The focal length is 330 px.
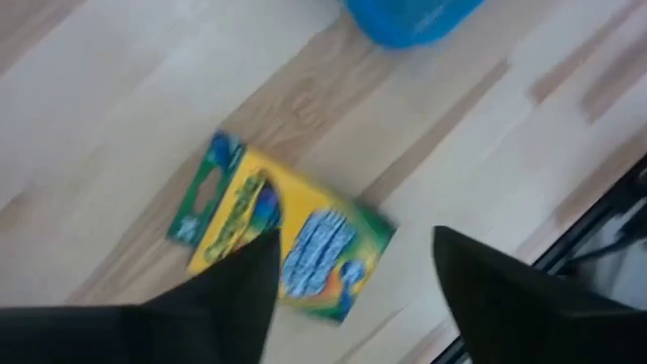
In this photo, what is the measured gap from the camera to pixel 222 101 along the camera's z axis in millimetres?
189

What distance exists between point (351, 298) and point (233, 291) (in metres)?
0.143

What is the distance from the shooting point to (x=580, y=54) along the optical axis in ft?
0.764

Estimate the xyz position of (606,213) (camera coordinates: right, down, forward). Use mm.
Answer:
(215, 22, 249)

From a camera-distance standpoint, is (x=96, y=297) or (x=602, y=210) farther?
(x=602, y=210)

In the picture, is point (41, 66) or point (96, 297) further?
point (96, 297)

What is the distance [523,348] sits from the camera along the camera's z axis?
6.5 cm

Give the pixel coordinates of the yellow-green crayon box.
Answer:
(280, 241)

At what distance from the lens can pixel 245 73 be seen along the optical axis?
0.189 metres

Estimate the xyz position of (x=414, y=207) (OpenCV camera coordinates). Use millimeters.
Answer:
(62, 16, 229)

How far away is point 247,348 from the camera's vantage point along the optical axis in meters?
0.075

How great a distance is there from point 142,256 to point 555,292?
20.7 centimetres

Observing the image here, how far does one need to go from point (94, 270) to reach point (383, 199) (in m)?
0.184

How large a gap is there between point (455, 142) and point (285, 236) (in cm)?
13.3

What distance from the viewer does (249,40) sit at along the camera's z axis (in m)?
0.186

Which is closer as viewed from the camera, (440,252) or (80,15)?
(440,252)

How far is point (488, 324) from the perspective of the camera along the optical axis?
7.6 cm

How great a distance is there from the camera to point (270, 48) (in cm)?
18.9
